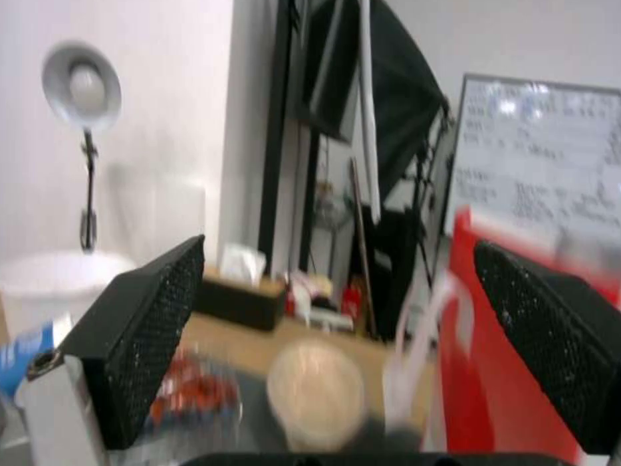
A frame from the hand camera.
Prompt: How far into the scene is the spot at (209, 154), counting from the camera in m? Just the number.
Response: 0.876

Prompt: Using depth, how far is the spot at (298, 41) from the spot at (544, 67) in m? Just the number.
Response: 2.107

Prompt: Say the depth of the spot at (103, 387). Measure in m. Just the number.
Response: 0.071

